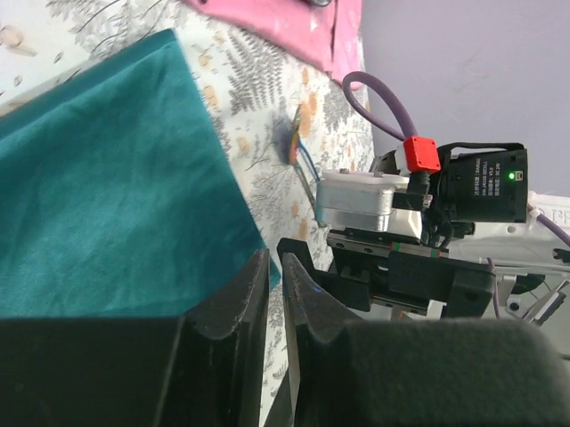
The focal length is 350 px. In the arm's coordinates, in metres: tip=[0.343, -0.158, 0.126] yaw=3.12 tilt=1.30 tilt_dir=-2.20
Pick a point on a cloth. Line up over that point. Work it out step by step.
Cloth: at (126, 215)
Spot straight below the gripper: (108, 250)
Gap right in the picture: about 0.011 m
Gap up in the picture: about 0.020 m
Picture right, in the arm's axes = (cos(yaw), sin(yaw)) = (cos(3.12), sin(3.12)) = (-1.000, 0.022)
Picture up, in the arm's axes = (-sin(yaw), cos(yaw)) = (-0.022, -1.000)
Move = gap right * picture right + gap up * picture up = 0.011 * (-1.000, 0.022) + 0.020 * (-0.022, -1.000) = (-0.011, -0.020) m
Goal = tip + move = (0.343, -0.158) + (-0.011, -0.020) = (0.332, -0.178) m
Distance to move = sqrt((-0.011)^2 + (-0.020)^2) = 0.023 m
Already lined up (within 0.02 m)? 0.023 >= 0.02, so no
